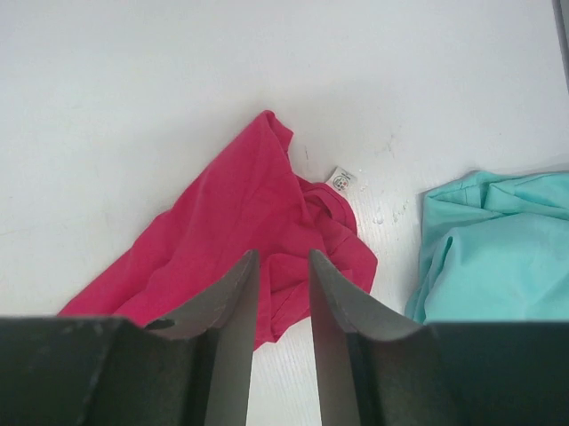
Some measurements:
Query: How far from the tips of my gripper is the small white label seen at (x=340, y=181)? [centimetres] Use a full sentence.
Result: From the end effector fingertips to the small white label seen at (x=340, y=181) it is 22.7 centimetres.
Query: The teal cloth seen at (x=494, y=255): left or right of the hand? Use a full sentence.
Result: Relative to the gripper, the teal cloth seen at (x=494, y=255) is on the right.
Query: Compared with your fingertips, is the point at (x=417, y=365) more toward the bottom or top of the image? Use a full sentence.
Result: The point at (x=417, y=365) is nearer the bottom of the image than the fingertips.
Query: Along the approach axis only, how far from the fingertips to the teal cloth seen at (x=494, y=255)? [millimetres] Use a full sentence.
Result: Depth-wise, along the approach, the teal cloth seen at (x=494, y=255) lies in front of the fingers by 92 millimetres.
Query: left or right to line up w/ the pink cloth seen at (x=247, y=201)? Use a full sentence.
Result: The pink cloth seen at (x=247, y=201) is positioned to the gripper's left.
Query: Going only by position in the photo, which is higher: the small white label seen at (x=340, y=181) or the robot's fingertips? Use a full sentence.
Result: In the photo, the small white label seen at (x=340, y=181) appears higher than the robot's fingertips.
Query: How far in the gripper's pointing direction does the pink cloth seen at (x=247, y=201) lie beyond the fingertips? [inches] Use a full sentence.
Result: In the gripper's forward direction, the gap from the tips to the pink cloth seen at (x=247, y=201) measures 6.0 inches.
